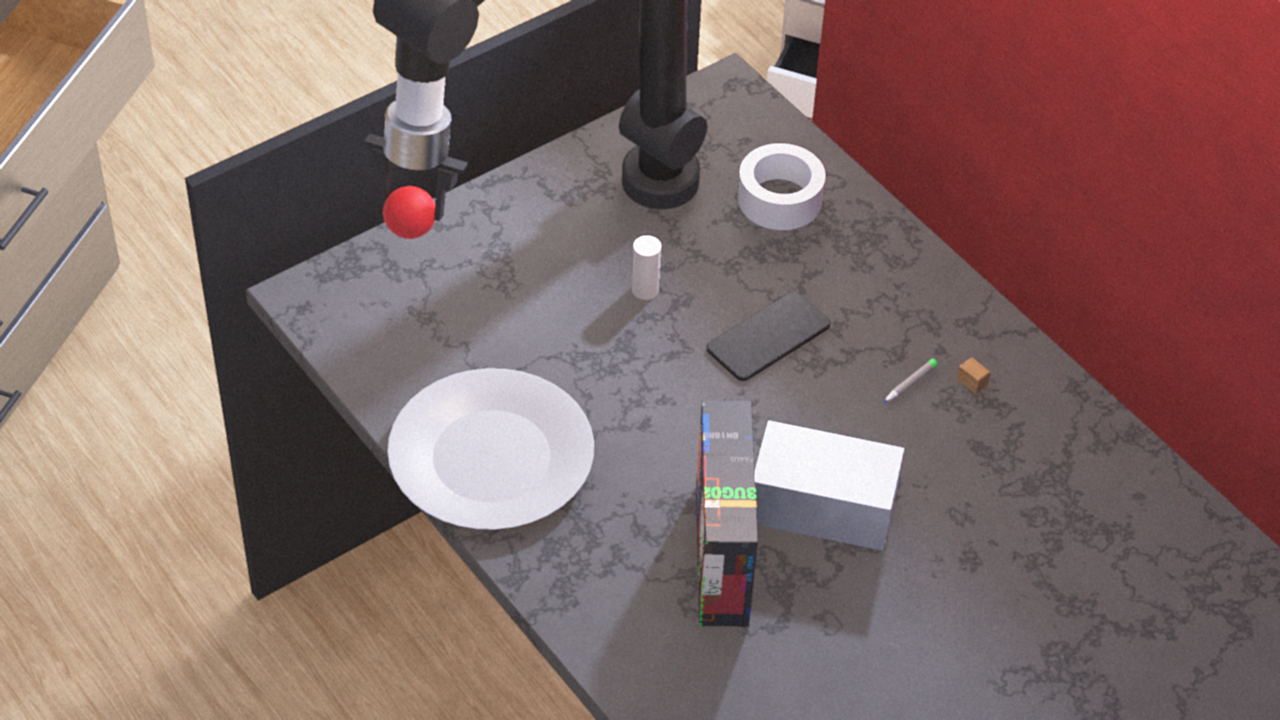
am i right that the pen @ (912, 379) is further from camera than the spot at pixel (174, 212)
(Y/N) N
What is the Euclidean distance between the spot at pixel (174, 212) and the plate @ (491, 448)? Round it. Around 1.5 m
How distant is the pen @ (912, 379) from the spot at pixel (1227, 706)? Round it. Around 0.6 m
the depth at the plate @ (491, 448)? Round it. Around 2.9 m
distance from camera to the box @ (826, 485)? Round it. Around 2.8 m
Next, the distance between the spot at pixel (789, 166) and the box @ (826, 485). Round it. Around 0.6 m
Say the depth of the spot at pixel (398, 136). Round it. Around 2.7 m
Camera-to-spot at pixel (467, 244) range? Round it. Around 3.1 m
